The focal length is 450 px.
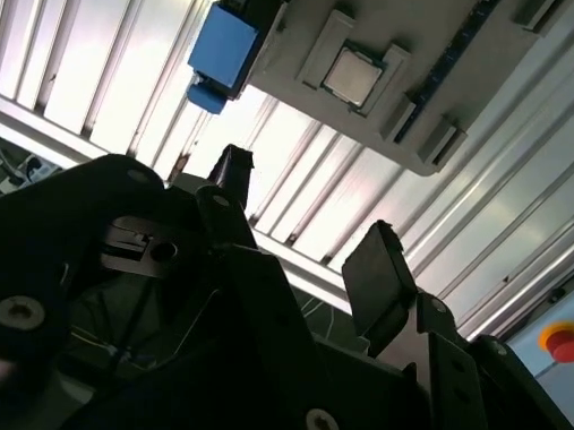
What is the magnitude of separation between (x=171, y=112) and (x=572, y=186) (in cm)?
34.0

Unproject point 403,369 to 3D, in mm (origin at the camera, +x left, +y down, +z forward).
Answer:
(-25, 34, 97)

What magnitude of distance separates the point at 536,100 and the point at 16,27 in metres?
0.398

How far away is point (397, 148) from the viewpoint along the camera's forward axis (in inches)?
14.26

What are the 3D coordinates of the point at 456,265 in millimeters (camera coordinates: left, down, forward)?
(-160, 48, 426)

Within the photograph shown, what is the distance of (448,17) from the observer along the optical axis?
317 millimetres

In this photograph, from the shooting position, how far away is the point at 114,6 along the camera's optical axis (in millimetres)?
327

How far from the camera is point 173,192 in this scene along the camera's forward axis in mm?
107

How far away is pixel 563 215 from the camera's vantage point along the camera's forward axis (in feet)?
1.301

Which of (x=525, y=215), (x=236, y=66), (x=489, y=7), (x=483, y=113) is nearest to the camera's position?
(x=236, y=66)

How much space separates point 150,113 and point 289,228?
0.155 metres

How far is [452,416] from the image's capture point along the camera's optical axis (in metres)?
0.077

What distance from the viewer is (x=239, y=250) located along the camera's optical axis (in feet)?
0.299

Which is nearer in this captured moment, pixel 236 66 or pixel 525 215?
pixel 236 66

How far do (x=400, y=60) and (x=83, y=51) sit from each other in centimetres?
23.7

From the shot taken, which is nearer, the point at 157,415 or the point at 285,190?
the point at 157,415

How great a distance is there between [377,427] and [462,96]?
31.6cm

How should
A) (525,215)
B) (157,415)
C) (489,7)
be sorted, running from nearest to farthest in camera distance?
(157,415)
(489,7)
(525,215)

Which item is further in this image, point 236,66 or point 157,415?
point 236,66

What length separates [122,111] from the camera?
36.5 centimetres

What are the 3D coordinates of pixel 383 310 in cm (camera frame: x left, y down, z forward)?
(-2.7, 2.7, 12.6)

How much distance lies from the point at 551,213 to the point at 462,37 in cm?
18.4

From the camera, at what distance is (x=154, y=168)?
388 mm
